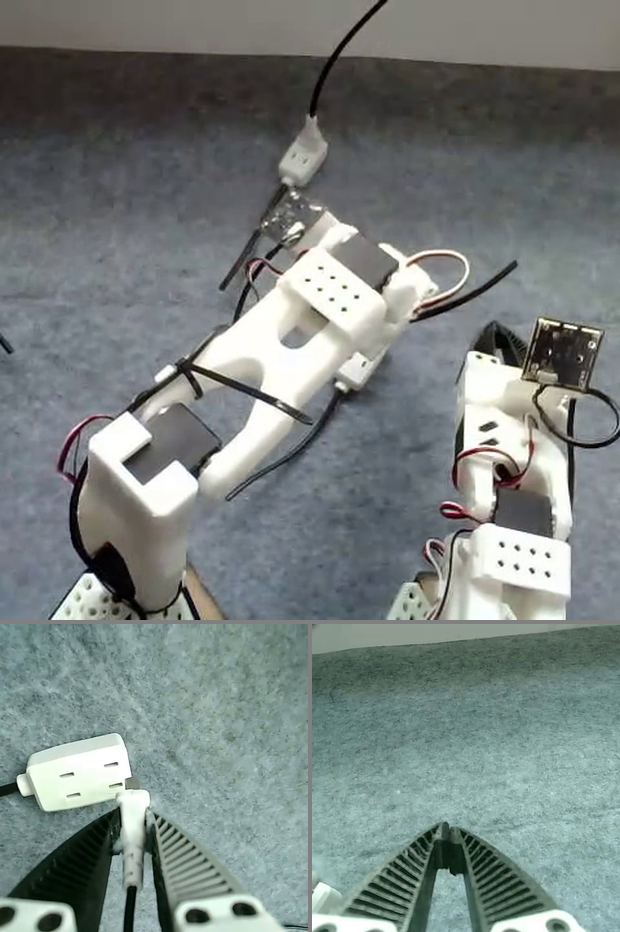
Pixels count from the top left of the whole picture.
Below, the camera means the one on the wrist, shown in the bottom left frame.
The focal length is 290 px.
Could a parallel gripper set to 2 centimetres close around the white outlet @ (76, 771)? -> No.
How long is the white outlet @ (76, 771)? Answer in cm. Reply in plain English. -> It measures roughly 5.7 centimetres.
